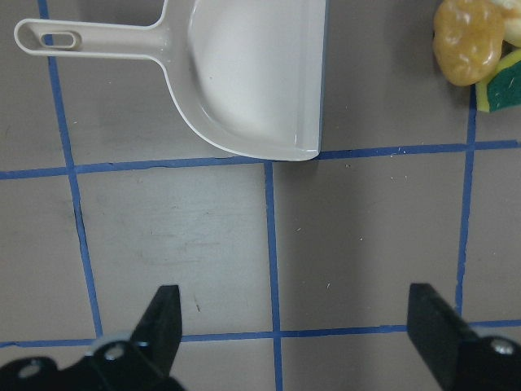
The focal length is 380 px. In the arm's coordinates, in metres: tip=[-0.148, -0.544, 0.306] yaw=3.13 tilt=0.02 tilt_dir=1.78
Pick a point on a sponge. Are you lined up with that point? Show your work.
Sponge: at (498, 91)
Spot straight below the gripper: (281, 169)
Offset right in the image ≈ 0.233 m
Offset up in the image ≈ 0.086 m
Image right, in the arm's axes = (cos(yaw), sin(yaw)) = (cos(3.13), sin(3.13)) = (-1.000, 0.012)
Image up, in the arm's axes = (-sin(yaw), cos(yaw)) = (-0.012, -1.000)
Move = offset right · image right + offset up · image up = 0.233 · (-1.000, 0.012) + 0.086 · (-0.012, -1.000) = (-0.234, -0.083) m
New position = tip + move = (-0.148, -0.544) + (-0.234, -0.083) = (-0.382, -0.627) m
Distance to move = √((-0.234)² + (-0.083)²) = 0.248 m
Lined up (within 0.02 m)? 0.248 ≥ 0.02, so no
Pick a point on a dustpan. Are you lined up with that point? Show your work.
Dustpan: at (239, 61)
Spot straight below the gripper: (281, 169)
Offset right in the image ≈ -0.045 m
Offset up in the image ≈ 0.124 m
Image right, in the arm's axes = (cos(yaw), sin(yaw)) = (cos(3.13), sin(3.13)) = (-1.000, 0.012)
Image up, in the arm's axes = (-sin(yaw), cos(yaw)) = (-0.012, -1.000)
Move = offset right · image right + offset up · image up = -0.045 · (-1.000, 0.012) + 0.124 · (-0.012, -1.000) = (0.044, -0.125) m
New position = tip + move = (-0.148, -0.544) + (0.044, -0.125) = (-0.104, -0.669) m
Distance to move = √(0.044² + (-0.125)²) = 0.133 m
Lined up (within 0.02 m)? 0.133 ≥ 0.02, so no
